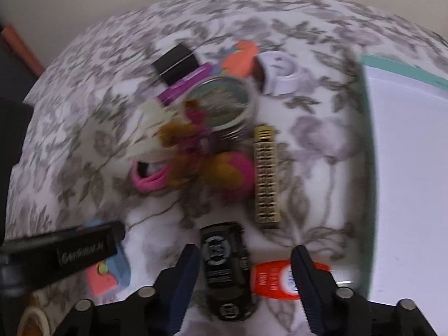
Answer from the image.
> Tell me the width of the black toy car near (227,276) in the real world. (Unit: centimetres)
3.1 cm
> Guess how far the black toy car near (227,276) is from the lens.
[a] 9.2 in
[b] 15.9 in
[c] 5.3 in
c
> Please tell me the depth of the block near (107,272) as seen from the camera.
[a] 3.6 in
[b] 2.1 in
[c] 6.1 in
c
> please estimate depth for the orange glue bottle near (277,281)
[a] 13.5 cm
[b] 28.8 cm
a
